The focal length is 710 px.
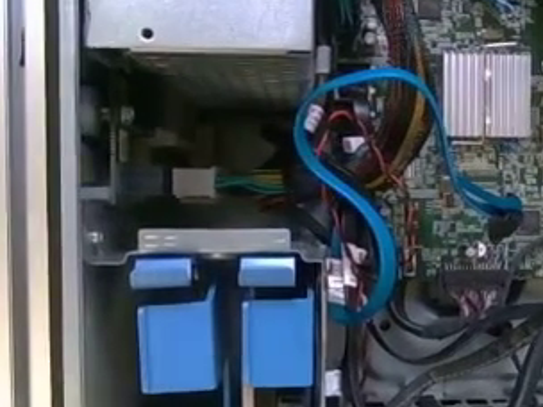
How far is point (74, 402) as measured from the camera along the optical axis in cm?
20.4

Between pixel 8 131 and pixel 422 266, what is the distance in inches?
8.46

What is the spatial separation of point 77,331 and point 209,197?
8.6cm

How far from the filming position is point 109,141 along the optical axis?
234mm

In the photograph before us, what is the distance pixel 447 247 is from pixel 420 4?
0.394 feet

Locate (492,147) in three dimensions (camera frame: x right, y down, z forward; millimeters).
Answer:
(110, -28, 343)

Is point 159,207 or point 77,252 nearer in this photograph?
point 77,252

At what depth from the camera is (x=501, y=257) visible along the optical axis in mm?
343

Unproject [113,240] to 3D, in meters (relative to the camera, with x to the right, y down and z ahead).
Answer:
(-0.048, 0.012, 0.231)

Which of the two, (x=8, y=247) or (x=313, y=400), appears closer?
(x=313, y=400)

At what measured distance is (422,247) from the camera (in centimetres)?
34.5

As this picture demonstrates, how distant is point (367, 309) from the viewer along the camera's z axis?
0.257m

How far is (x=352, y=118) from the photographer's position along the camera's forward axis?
311 mm

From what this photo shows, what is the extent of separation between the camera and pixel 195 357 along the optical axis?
0.213 metres

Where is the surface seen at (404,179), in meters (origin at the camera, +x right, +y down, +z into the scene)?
(0.066, -0.012, 0.343)

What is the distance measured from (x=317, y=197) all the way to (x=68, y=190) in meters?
0.121

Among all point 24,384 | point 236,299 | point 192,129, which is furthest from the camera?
point 24,384

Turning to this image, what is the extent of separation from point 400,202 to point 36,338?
19.3 centimetres

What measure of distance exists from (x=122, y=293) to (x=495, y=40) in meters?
0.219

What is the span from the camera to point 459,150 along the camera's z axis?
34.3 cm

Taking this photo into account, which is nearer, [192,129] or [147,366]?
[147,366]

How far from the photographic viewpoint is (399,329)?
13.85 inches

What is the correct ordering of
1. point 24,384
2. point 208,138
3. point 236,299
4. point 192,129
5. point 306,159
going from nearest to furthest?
point 236,299 < point 306,159 < point 192,129 < point 208,138 < point 24,384
